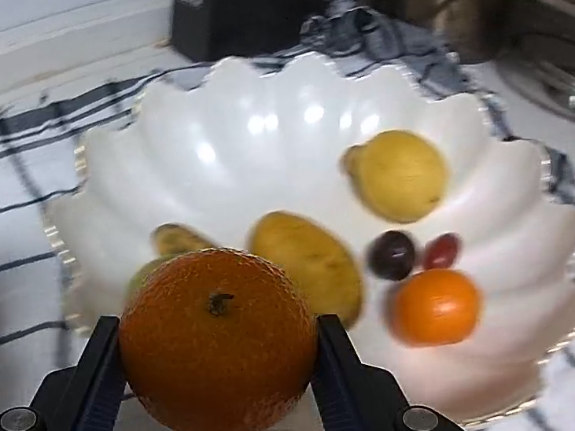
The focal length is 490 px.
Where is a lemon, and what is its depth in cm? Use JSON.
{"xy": [397, 174], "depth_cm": 27.5}
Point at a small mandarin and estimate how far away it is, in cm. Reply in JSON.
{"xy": [435, 307], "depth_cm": 20.8}
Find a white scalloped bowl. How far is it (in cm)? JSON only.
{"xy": [289, 123], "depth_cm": 34.7}
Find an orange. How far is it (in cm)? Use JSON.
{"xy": [218, 341], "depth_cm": 9.6}
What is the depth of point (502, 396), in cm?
15.6
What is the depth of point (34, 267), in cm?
29.7
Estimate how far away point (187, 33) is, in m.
0.492
